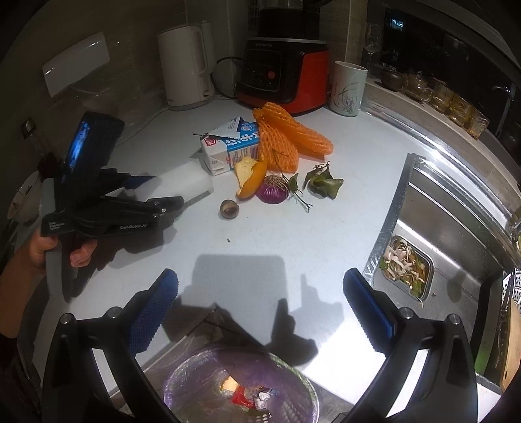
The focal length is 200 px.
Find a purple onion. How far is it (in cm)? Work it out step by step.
Location: (272, 192)
Opposite edges: (267, 203), (282, 177)
Span in the image = √((282 - 267)² + (203 - 177)²) = 30 px
Real span ≈ 4.1 cm
Depth = focal length × real span / span in the image = 200 × 4.1 / 30 = 27.3 cm
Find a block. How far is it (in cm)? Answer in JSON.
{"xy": [189, 179], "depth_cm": 25.1}
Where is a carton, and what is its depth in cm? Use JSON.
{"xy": [228, 150], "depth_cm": 28.0}
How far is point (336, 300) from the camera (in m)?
0.187
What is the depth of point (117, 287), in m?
0.193
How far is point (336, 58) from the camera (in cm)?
41.1
